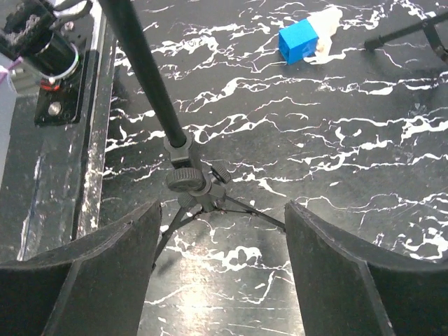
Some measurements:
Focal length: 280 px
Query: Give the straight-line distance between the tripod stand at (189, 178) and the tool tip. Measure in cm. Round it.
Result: About 4 centimetres
